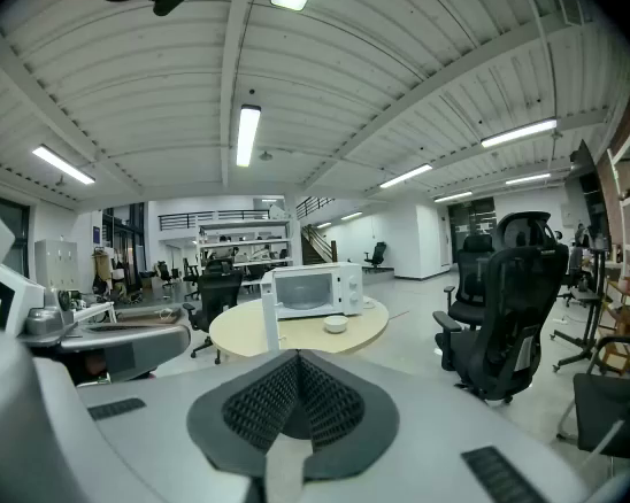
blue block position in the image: Not in view.
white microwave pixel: (310, 291)
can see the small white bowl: Yes.
